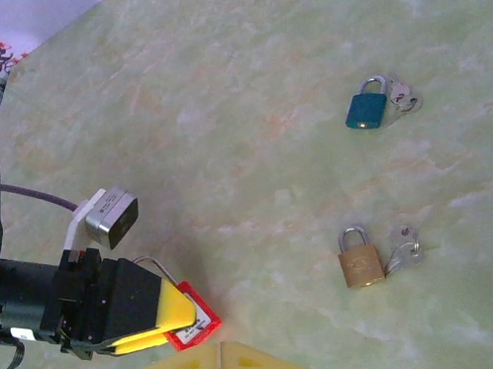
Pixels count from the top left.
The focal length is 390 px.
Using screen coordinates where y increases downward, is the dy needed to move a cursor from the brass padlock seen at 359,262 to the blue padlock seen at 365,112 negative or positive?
negative

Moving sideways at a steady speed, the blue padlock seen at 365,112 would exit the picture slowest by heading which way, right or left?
left

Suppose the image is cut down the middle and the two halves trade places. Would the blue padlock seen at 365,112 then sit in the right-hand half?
no

